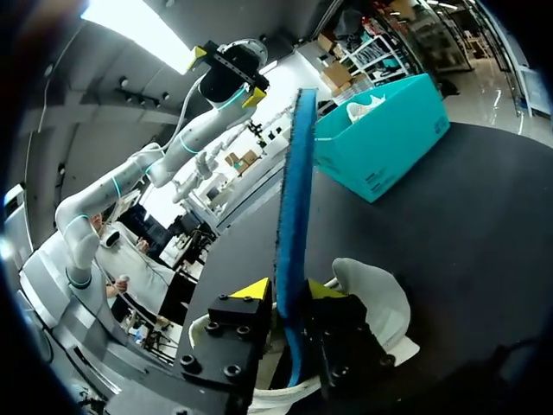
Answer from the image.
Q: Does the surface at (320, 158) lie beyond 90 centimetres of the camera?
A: Nope
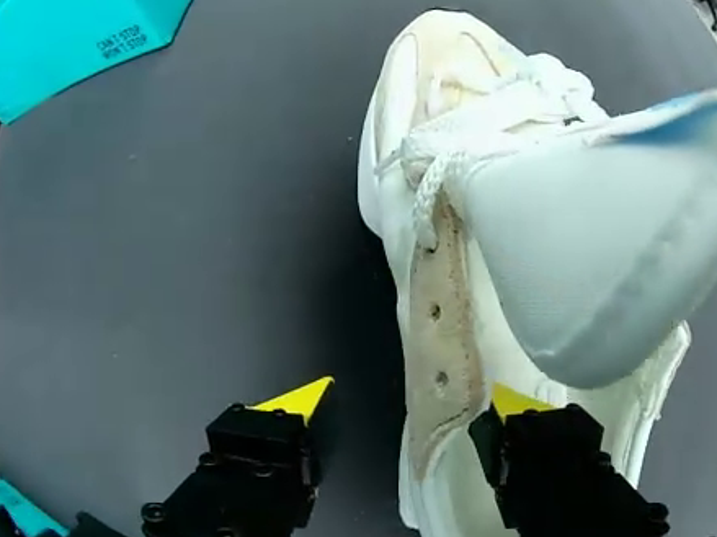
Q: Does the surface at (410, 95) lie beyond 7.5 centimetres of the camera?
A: Yep
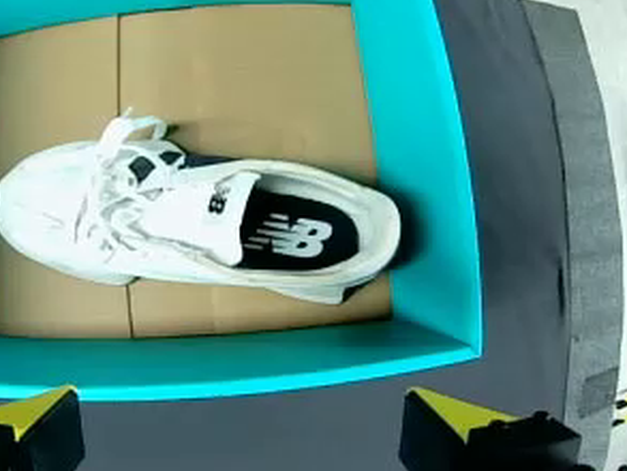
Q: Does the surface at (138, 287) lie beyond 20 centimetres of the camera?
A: Yep
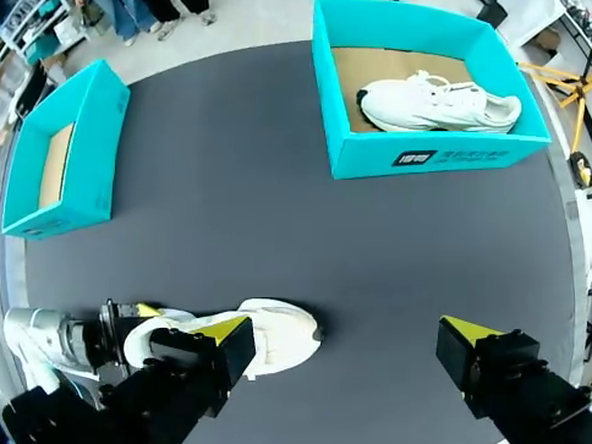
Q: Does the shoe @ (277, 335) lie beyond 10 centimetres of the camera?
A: Yep
